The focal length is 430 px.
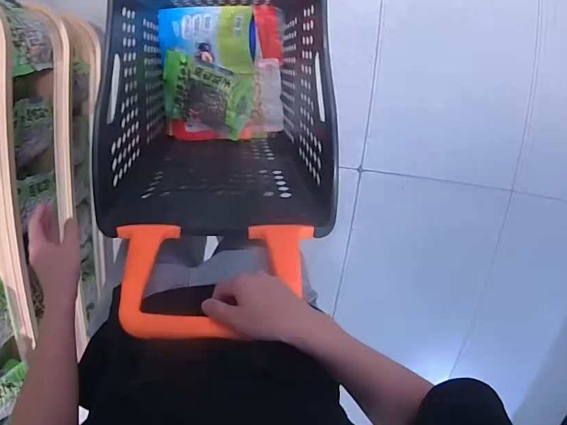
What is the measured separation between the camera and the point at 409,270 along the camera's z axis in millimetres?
1514

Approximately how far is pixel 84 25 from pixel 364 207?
1016 mm

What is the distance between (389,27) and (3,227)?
1.153 metres

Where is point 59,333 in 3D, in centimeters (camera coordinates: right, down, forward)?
(-26.0, 14.1, 43.3)

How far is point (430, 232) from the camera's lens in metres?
1.461

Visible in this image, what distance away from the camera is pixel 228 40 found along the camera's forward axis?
93.2cm

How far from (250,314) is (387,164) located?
1007 mm

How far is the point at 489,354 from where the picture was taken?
1.733 metres

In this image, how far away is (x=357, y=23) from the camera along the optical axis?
1162 millimetres

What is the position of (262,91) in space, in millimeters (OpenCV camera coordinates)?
(-47, -298, 1019)

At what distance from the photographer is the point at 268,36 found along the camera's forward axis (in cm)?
99.4

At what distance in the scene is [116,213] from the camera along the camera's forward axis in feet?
2.212

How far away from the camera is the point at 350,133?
4.191 ft

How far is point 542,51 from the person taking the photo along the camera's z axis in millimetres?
1284

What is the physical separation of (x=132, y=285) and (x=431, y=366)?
1566 mm

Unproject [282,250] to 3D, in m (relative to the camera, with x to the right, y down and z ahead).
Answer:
(-0.002, 0.055, 0.622)
